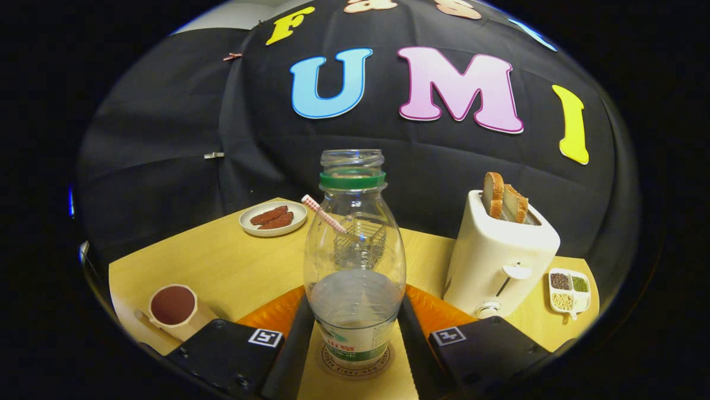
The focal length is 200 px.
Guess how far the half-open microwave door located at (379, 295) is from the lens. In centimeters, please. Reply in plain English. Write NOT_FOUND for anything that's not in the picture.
NOT_FOUND
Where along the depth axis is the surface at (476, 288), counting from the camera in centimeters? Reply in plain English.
Roughly 18.0 cm from the viewpoint.
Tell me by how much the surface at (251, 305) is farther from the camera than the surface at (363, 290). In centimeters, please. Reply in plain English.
Close to 15.6 cm.
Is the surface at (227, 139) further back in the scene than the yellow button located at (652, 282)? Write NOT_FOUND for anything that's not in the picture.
NOT_FOUND
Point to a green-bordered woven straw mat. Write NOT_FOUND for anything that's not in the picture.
NOT_FOUND
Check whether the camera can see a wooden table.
yes
